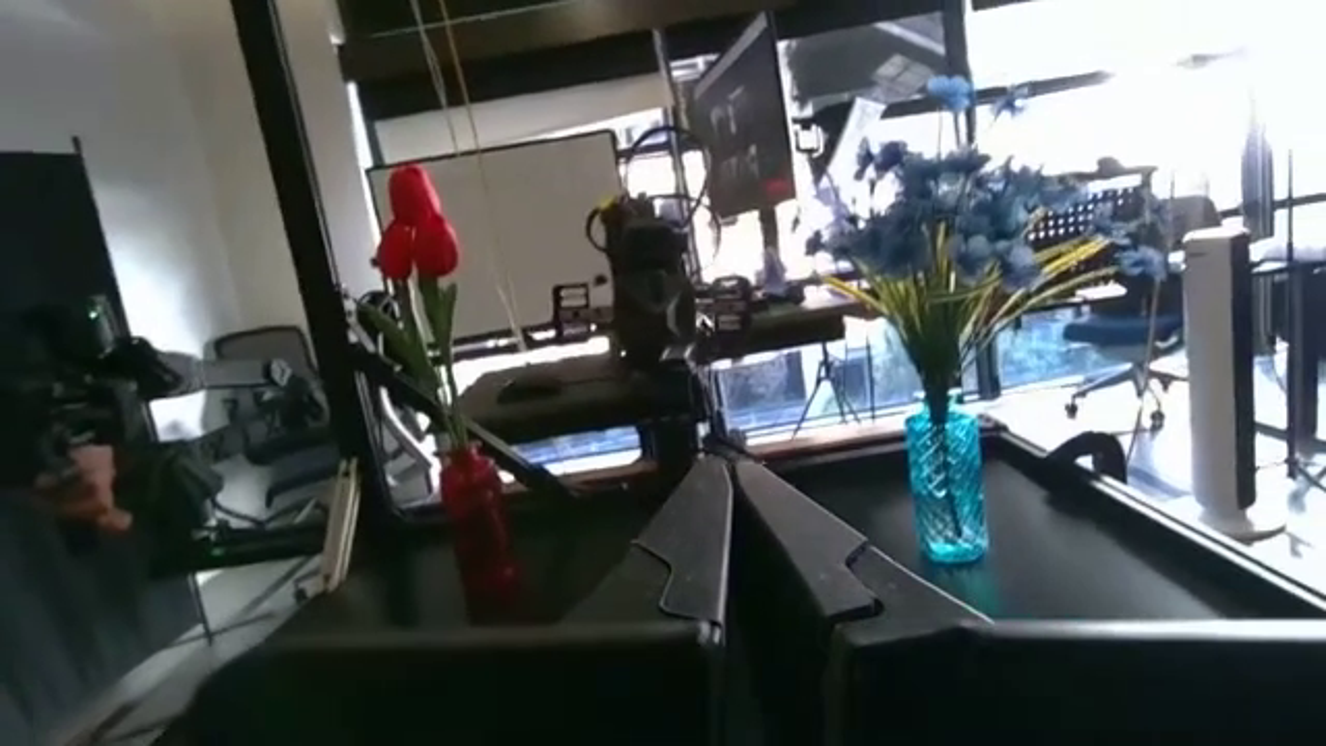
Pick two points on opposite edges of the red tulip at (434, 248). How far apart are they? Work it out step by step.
Physical size ≈ 4.4 cm
Opposite edges: (430, 219), (439, 276)
Apparent size = √((439 - 430)² + (276 - 219)²) = 58 px
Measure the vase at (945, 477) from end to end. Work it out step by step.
Physical size ≈ 12.2 cm
Opposite edges: (940, 409), (952, 562)
Apparent size = √((952 - 940)² + (562 - 409)²) = 153 px
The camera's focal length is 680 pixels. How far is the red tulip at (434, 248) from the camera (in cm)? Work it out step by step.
Distance = focal length · physical size / apparent size = 680 · 4.4 / 58 = 51.6 cm
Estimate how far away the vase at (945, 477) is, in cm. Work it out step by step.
Distance = focal length · physical size / apparent size = 680 · 12.2 / 153 = 54.2 cm
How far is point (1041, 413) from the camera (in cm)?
339.2
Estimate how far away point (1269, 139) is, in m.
3.197
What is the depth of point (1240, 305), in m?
2.141
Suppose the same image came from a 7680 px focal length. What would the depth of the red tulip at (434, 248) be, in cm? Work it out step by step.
Distance = focal length · physical size / apparent size = 7680 · 4.4 / 58 = 582.6 cm
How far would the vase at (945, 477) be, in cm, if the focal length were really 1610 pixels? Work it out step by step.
Distance = focal length · physical size / apparent size = 1610 · 12.2 / 153 = 128.4 cm
